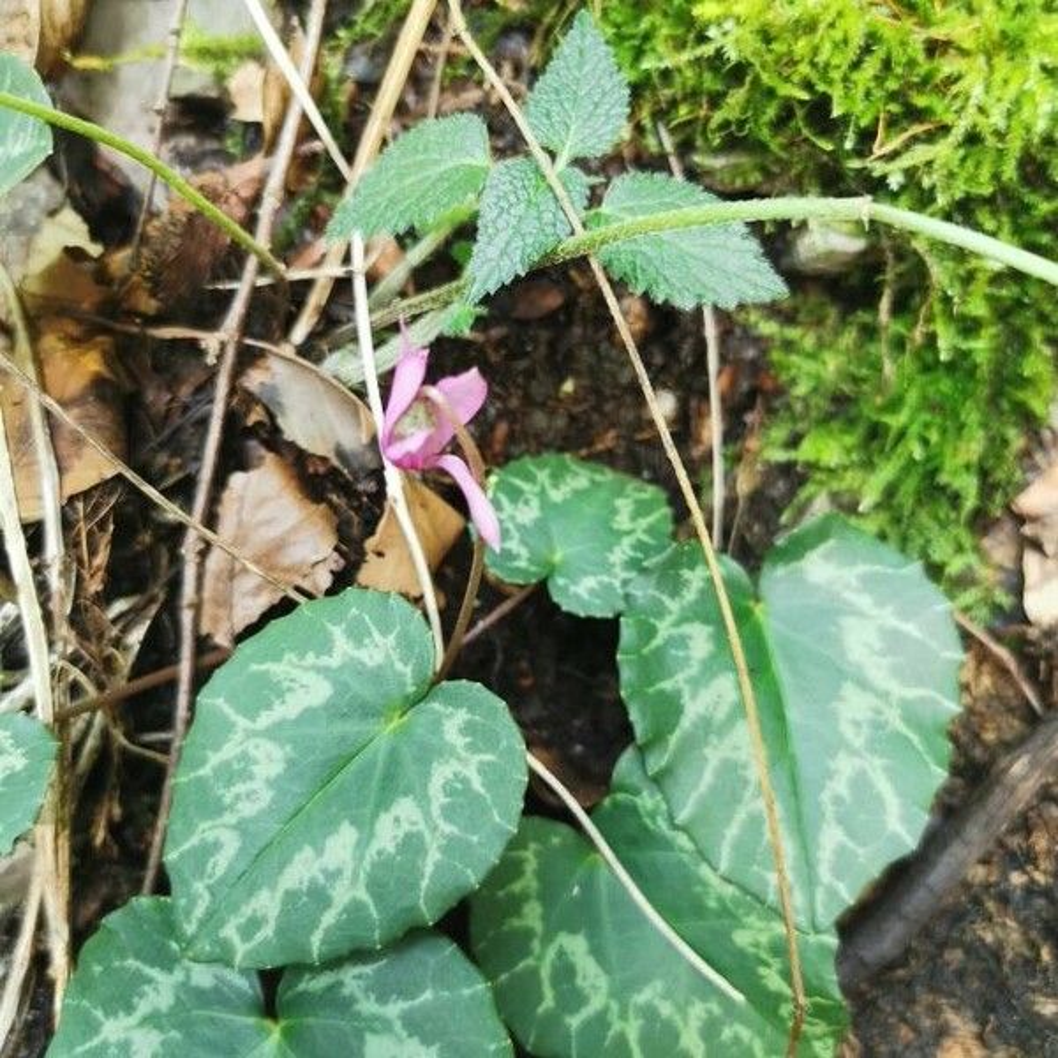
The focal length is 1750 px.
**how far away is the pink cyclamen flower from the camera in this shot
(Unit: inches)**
about 9.8 in

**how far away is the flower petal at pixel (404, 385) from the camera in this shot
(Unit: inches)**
about 9.7 in

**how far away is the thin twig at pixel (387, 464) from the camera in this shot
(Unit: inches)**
about 11.4 in

